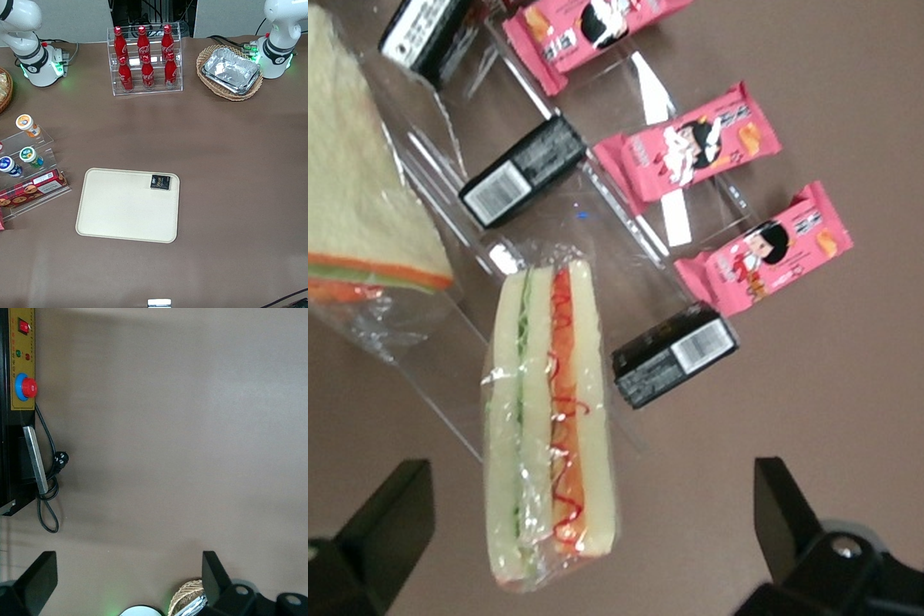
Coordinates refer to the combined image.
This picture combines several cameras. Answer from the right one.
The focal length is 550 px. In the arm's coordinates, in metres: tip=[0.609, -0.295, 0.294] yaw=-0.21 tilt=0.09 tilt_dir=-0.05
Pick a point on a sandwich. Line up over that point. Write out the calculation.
Sandwich: pixel (548, 425)
Spot straight below the gripper: (593, 369)
Error right in the image ~ -0.019 m
Error up in the image ~ -0.019 m
Image right, in the arm's axes = (cos(yaw), sin(yaw)) = (cos(-0.21), sin(-0.21)) = (0.978, -0.208)
Image up, in the arm's axes = (-sin(yaw), cos(yaw)) = (0.208, 0.978)
Move = error right * image right + error up * image up = -0.019 * (0.978, -0.208) + (-0.019) * (0.208, 0.978) = (-0.023, -0.015) m
Goal = tip + move = (0.609, -0.295) + (-0.023, -0.015) = (0.586, -0.310) m
Length of the move = sqrt((-0.023)**2 + (-0.015)**2) = 0.027 m
Lined up before the move (within 0.02 m)? 0.027 >= 0.02, so no
